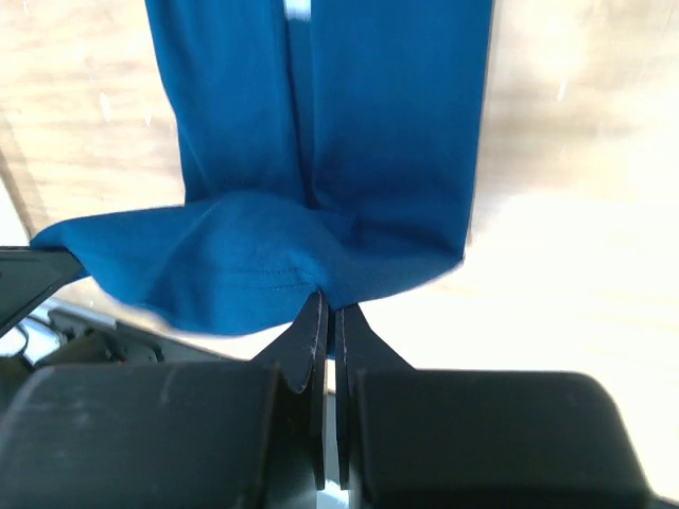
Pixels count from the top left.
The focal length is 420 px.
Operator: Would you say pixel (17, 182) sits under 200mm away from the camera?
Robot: No.
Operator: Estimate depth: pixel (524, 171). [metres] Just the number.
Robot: 0.201
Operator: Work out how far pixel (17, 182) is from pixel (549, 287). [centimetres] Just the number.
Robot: 51.3
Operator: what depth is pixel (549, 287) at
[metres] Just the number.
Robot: 0.219
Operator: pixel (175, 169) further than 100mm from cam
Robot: Yes.
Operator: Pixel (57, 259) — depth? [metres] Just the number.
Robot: 0.221
